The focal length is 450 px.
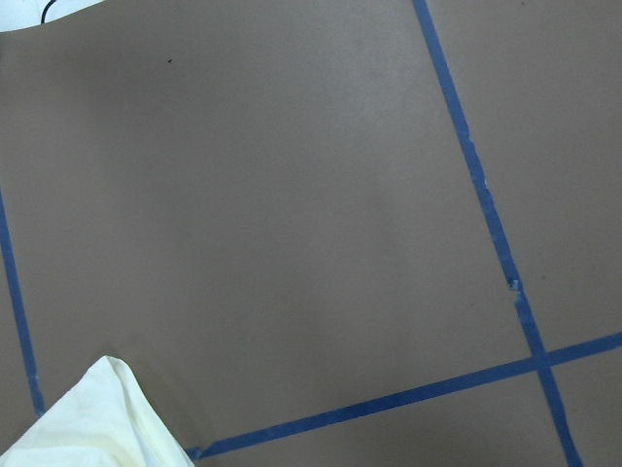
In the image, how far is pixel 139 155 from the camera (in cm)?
38.6

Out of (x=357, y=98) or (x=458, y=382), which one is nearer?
(x=458, y=382)

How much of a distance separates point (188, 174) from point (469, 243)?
0.234 m

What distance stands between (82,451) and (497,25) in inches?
18.48

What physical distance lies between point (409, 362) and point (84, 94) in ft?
1.175

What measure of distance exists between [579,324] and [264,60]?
32.0 cm

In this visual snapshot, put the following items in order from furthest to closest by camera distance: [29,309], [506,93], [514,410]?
[29,309] → [506,93] → [514,410]

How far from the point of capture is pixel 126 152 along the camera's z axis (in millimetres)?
388

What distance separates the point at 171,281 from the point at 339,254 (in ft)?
0.460

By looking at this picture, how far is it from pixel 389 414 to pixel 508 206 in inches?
7.11

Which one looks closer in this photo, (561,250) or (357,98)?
(561,250)

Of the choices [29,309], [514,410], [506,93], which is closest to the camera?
[514,410]

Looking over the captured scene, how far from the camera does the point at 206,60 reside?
38.7cm

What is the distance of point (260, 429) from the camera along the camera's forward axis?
0.346 metres

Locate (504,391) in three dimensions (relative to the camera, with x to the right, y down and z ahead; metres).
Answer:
(0.140, 0.116, 0.327)

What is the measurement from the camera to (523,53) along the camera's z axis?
35.1 cm

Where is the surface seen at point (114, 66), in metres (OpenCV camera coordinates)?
(-0.176, -0.147, 0.398)

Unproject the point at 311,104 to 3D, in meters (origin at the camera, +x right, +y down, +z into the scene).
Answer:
(-0.001, -0.105, 0.370)

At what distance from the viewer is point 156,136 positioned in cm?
38.5

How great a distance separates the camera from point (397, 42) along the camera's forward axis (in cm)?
36.6

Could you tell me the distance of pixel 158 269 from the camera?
372mm

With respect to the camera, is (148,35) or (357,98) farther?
(148,35)

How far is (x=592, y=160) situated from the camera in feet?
1.102
